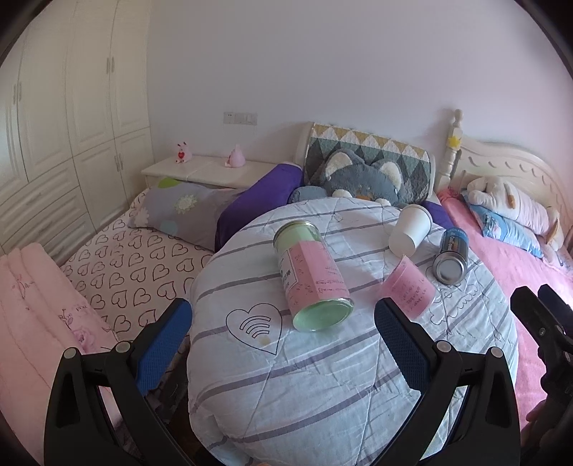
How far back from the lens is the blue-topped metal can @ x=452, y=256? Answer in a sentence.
The camera's distance to the blue-topped metal can @ x=452, y=256 comes out to 10.6 inches.

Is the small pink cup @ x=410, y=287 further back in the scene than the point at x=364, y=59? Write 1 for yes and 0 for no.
0

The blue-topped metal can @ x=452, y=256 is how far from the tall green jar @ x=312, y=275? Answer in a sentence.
The Euclidean distance from the tall green jar @ x=312, y=275 to the blue-topped metal can @ x=452, y=256 measures 9.6 inches.

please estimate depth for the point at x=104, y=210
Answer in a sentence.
The distance from the camera to the point at x=104, y=210 is 53.0 inches.

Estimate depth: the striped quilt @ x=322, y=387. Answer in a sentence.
The z-distance from the camera to the striped quilt @ x=322, y=387 is 6.9 inches.

